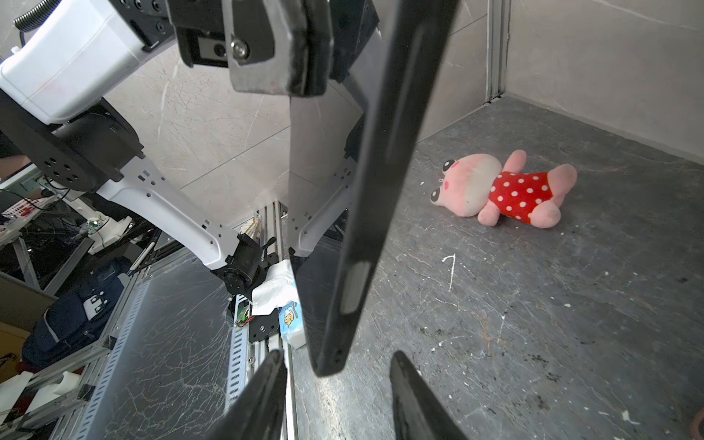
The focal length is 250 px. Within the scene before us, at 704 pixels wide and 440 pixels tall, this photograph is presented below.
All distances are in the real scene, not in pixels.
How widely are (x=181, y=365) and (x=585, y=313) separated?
2.268 ft

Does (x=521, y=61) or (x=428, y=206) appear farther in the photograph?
(x=521, y=61)

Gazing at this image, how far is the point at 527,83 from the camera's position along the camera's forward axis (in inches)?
24.28

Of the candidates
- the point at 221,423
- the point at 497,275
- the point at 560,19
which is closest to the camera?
the point at 221,423

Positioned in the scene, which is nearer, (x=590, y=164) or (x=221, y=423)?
(x=221, y=423)

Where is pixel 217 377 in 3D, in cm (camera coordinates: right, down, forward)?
(-22.7, 27.4, 46.0)

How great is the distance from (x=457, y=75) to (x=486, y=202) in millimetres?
434

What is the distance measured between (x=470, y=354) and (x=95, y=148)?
540mm

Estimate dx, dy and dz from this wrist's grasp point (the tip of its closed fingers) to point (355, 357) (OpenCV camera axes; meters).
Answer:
(0.026, 0.152, 0.295)

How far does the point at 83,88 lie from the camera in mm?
226

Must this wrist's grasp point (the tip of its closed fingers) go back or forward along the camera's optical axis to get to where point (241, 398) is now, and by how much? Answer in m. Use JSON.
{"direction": "back", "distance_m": 0.027}

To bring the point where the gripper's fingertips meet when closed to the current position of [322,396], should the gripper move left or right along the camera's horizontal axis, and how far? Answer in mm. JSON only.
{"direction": "left", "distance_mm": 26}

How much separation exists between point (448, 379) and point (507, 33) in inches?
29.35

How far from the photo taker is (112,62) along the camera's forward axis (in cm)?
20.2

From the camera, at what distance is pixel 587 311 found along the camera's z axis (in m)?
0.314

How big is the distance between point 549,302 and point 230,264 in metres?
0.492

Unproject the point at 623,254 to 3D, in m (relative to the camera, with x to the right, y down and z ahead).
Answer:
(0.391, 0.043, 0.338)

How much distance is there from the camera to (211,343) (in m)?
0.516

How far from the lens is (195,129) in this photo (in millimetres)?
613

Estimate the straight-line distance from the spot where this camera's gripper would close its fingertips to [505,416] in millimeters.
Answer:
313

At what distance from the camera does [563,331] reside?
31.2 centimetres

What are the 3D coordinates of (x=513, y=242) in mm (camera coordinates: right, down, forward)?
(288, 34, 407)

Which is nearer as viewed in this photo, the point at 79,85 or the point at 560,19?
the point at 79,85

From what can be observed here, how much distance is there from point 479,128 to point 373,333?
1.760ft

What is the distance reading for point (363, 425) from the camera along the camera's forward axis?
33.1cm

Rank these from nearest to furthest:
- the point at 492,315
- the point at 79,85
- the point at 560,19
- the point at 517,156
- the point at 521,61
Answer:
the point at 79,85 → the point at 492,315 → the point at 517,156 → the point at 560,19 → the point at 521,61

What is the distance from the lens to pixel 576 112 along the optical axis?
0.533m
